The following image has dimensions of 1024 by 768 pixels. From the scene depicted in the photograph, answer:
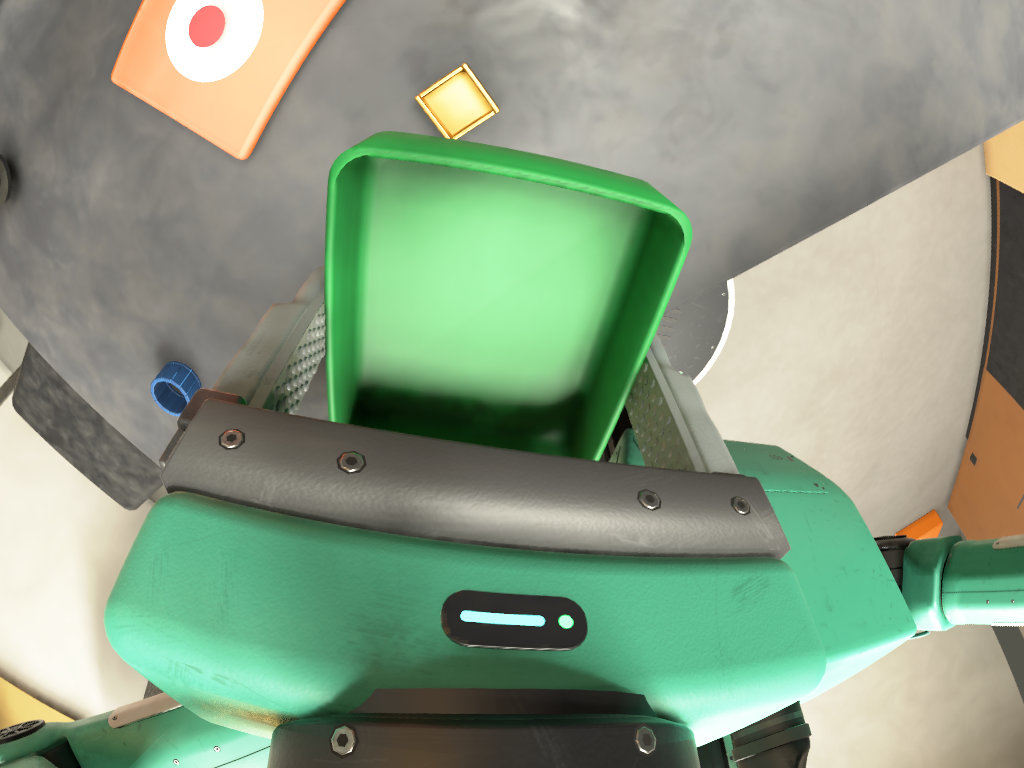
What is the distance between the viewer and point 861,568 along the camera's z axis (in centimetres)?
35.9

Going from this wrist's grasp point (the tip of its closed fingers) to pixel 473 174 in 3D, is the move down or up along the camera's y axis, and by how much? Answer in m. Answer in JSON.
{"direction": "up", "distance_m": 0.042}

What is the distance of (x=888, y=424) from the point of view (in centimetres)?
159.0

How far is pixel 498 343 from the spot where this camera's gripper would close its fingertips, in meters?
0.017

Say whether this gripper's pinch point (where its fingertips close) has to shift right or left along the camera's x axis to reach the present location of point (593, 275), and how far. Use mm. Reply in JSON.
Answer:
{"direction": "right", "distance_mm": 38}

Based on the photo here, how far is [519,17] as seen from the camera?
204mm

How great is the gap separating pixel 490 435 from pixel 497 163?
0.396 ft

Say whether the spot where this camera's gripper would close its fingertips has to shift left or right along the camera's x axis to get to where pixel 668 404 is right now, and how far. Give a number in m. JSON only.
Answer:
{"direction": "right", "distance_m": 0.053}

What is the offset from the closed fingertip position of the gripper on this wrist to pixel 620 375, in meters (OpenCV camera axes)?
(0.046, 0.020, -0.006)

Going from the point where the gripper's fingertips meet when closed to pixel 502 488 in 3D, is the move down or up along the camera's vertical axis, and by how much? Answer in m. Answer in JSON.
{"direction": "down", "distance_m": 0.040}

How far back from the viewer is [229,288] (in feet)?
0.969

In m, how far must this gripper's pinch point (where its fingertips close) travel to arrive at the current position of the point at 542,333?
0.024

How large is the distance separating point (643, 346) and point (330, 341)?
0.317ft

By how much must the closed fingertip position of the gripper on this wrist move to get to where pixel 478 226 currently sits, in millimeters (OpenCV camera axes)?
(-2, -28, -14)

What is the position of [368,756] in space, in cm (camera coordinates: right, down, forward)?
(-1.4, 3.7, 3.5)

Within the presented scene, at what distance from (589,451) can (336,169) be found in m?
0.131

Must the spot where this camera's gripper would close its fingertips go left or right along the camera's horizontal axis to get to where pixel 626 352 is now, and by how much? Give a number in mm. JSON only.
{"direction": "right", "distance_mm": 47}

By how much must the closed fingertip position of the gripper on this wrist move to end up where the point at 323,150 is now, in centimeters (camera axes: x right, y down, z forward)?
(-10.4, -11.7, 8.2)

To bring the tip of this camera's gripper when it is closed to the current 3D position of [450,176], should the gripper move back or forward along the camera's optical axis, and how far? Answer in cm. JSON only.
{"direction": "back", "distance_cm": 2.5}

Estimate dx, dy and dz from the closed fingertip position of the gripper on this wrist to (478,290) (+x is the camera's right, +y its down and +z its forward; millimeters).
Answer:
(-3, -10, 0)
